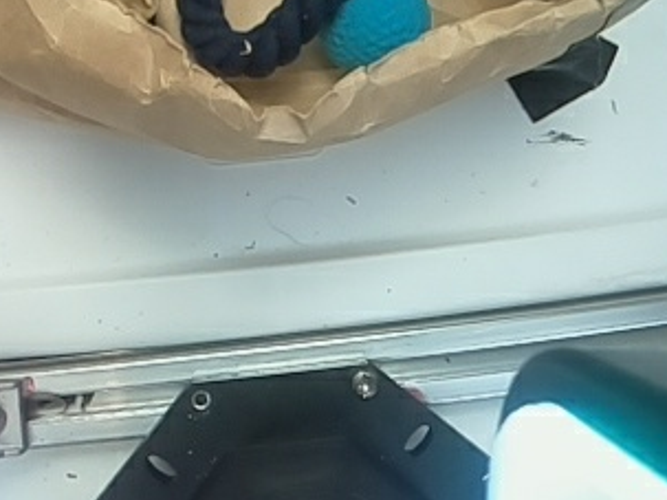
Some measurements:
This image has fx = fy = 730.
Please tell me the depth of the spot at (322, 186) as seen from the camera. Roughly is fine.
11 inches

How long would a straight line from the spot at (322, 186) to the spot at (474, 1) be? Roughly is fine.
4 inches

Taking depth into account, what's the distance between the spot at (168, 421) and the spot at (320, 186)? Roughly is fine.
4 inches

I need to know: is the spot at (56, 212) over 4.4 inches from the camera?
yes

